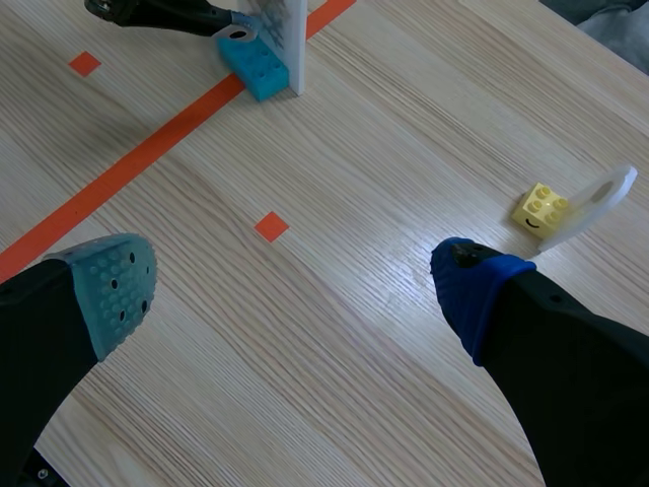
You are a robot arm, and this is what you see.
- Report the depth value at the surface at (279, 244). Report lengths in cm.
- Approximately 31.0 centimetres
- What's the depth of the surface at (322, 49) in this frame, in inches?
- Approximately 15.0 inches
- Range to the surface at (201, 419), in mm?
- Approximately 262 millimetres
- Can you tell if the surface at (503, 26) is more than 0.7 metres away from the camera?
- No
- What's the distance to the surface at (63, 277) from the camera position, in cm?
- Approximately 8.7 centimetres
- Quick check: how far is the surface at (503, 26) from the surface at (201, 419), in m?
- Approximately 0.473 metres
